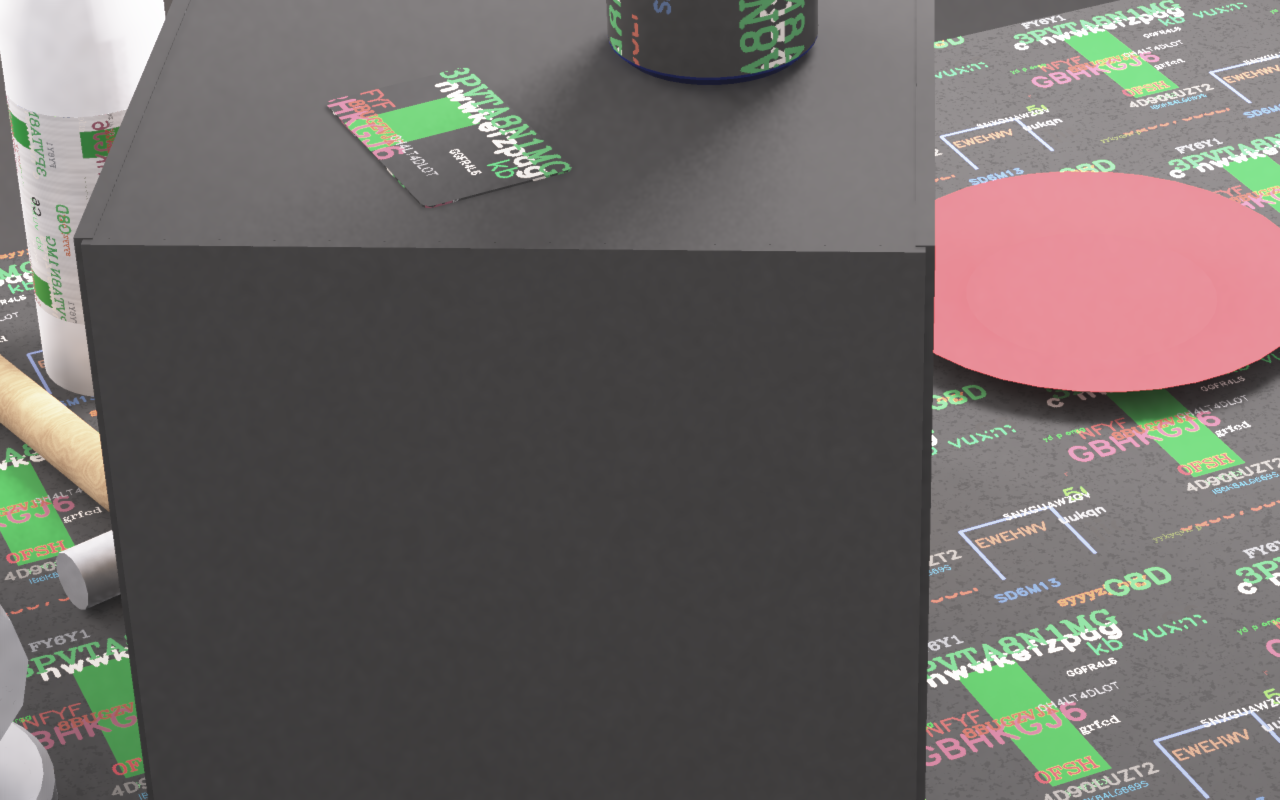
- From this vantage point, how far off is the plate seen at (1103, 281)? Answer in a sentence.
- The depth is 1.71 meters.
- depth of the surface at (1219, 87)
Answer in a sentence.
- Its depth is about 1.89 meters.
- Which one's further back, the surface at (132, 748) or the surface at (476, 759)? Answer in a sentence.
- The surface at (132, 748) is deeper.
